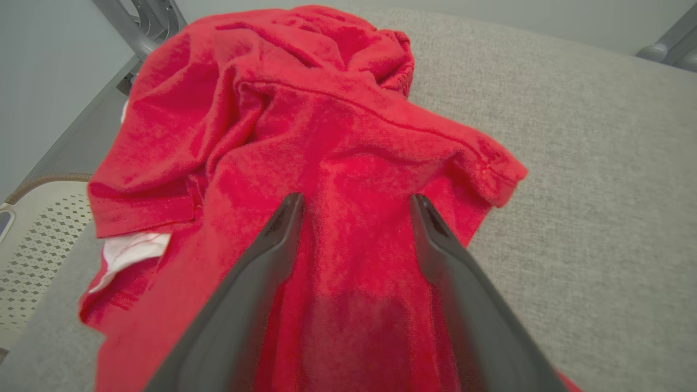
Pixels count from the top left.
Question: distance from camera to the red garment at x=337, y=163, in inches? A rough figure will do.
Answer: I'd say 4 inches.

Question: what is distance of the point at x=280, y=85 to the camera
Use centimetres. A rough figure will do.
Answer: Maybe 10 centimetres.

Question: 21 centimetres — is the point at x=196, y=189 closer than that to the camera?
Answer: Yes

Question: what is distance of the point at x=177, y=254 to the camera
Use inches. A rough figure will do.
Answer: The camera is 4 inches from the point at x=177, y=254.

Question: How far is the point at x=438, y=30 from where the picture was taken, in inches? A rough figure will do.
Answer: Approximately 8 inches.

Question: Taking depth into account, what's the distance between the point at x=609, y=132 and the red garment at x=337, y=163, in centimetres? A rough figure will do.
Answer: Around 16 centimetres.

